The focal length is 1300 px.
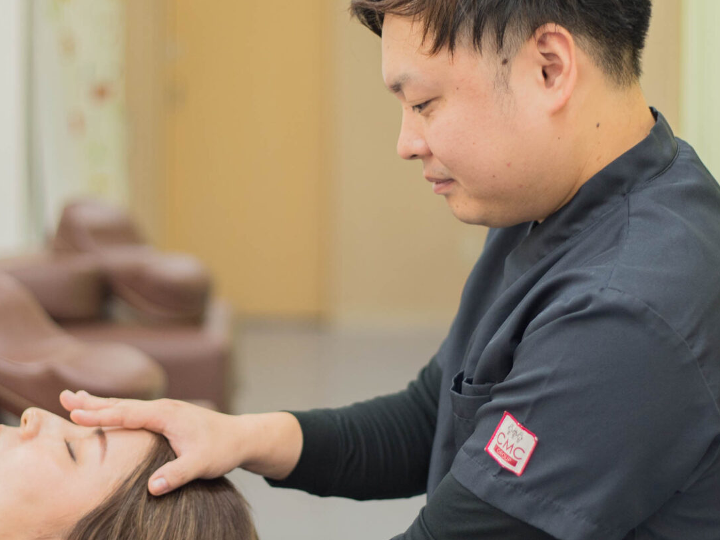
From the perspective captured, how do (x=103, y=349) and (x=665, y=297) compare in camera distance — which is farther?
(x=103, y=349)

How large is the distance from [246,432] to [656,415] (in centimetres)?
46

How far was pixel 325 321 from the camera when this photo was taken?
240 inches

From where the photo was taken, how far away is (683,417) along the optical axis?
108cm

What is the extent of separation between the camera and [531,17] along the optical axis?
1146mm

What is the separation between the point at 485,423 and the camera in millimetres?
1102

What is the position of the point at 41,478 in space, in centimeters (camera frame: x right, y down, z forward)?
(-31, 21, 127)

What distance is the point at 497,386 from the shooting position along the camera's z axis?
112cm

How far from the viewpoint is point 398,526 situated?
2.94m

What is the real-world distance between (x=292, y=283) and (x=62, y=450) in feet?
15.8

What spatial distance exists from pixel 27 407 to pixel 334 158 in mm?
4023

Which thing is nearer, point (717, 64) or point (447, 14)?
point (447, 14)

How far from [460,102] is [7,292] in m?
1.16

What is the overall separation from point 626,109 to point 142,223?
490cm

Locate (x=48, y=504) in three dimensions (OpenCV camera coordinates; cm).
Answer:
(-31, 23, 126)

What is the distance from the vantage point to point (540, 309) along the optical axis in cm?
118

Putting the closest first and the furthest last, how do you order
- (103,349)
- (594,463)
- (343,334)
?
(594,463), (103,349), (343,334)

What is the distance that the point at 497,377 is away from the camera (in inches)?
48.0

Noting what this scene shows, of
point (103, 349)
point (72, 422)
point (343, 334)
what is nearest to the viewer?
point (72, 422)

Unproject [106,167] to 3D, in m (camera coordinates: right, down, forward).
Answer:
(-0.84, -0.34, 4.24)

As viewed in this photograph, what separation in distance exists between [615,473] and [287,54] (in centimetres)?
509

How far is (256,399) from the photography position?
4196mm

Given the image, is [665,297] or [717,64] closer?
[665,297]
